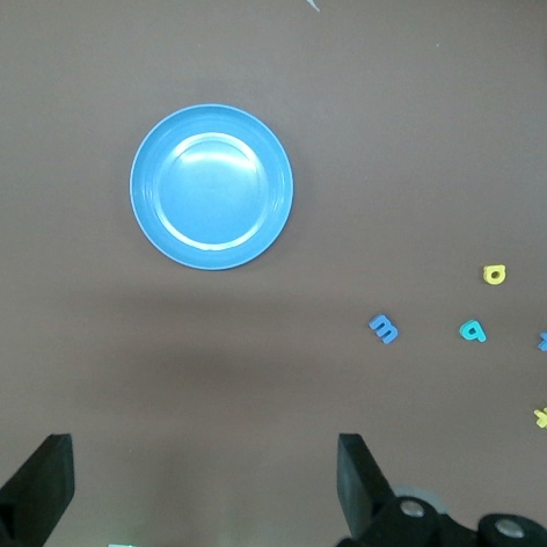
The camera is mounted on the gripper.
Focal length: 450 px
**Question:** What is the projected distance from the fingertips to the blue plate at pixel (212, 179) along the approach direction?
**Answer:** The approach-axis offset between the TCP and the blue plate at pixel (212, 179) is 40.7 cm.

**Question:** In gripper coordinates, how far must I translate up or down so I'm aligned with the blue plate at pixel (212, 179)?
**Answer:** The TCP, moving up or down in the gripper frame to center on the blue plate at pixel (212, 179), needs to go 14.5 cm up.

